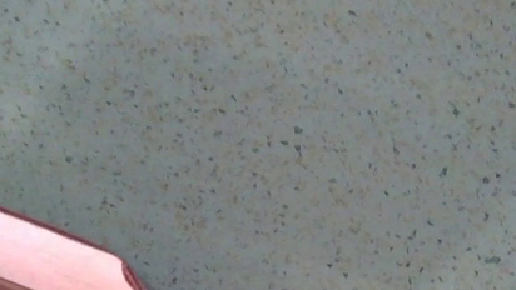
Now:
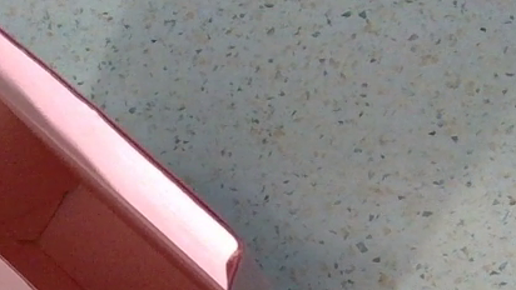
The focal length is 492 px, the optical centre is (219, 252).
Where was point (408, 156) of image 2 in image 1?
[305, 279]
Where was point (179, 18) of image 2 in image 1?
[138, 91]
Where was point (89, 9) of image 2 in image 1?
[54, 51]
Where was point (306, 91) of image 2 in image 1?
[234, 196]
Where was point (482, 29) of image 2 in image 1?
[386, 193]
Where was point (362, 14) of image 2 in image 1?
[297, 147]
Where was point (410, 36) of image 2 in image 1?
[330, 179]
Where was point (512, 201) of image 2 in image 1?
out of view
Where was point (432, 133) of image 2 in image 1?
[329, 265]
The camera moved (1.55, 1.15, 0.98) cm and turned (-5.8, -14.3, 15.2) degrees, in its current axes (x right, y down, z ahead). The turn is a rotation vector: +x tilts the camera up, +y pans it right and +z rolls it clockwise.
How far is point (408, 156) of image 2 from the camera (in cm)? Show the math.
In image 1: (305, 279)
Lens distortion: small
Without the rotation = (305, 279) rotated by (5.8, 14.3, -15.2) degrees = (437, 187)
Parallax in y = 187 − 156 = 31 px
Pixels from centre = 187 − 252 = -65 px
Depth = (focal length × move down − pixels from centre × move ahead) / parallax = (492 × 1.15 − (-65) × 0.98) / 31 = (565.8 − (-63.7)) / 31 = 629.5 / 31 = 20.3 cm
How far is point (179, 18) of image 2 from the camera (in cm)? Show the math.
In image 1: (138, 91)
Lens distortion: small
Without the rotation = (138, 91) rotated by (5.8, 14.3, -15.2) degrees = (213, 50)
Parallax in x = 213 − 179 = 34 px
Pixels from centre = 213 − 219 = -6 px
Depth = (focal length × move right − pixels from centre × move ahead) / parallax = (492 × 1.55 − (-6) × 0.98) / 34 = (762.6 − (-5.88)) / 34 = 768.48 / 34 = 22.6 cm
